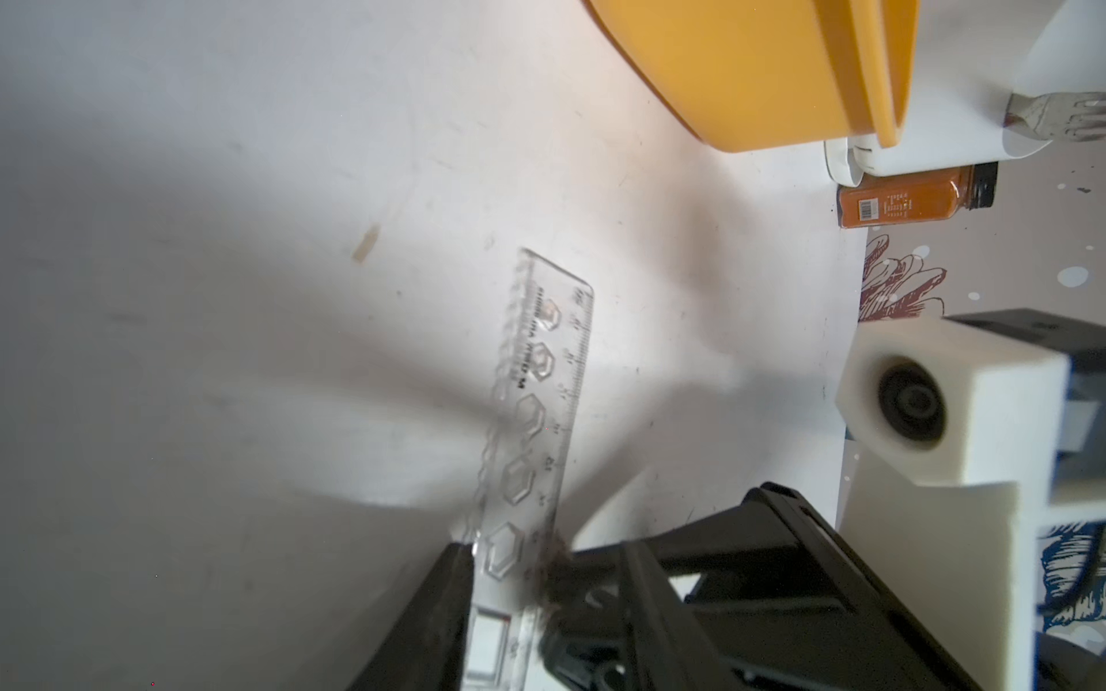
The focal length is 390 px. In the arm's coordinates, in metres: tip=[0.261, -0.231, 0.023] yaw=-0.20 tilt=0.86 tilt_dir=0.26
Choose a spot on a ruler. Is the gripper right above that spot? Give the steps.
Ruler: pixel (543, 356)
Going straight down, the gripper lands at: (504, 529)
Offset right in the image ~ 0.015 m
Offset up in the image ~ 0.044 m
Image right, in the arm's axes = (cos(yaw), sin(yaw)) = (cos(-0.20), sin(-0.20)) = (0.980, -0.199)
Image up, in the arm's axes = (-sin(yaw), cos(yaw)) = (0.199, 0.980)
Move = offset right * image right + offset up * image up = 0.015 * (0.980, -0.199) + 0.044 * (0.199, 0.980) = (0.023, 0.040) m
Goal = tip + move = (0.261, -0.231) + (0.023, 0.040) = (0.284, -0.191) m
Length of the move = sqrt(0.023**2 + 0.040**2) = 0.046 m
Lined up (within 0.02 m)? 0.046 >= 0.02, so no
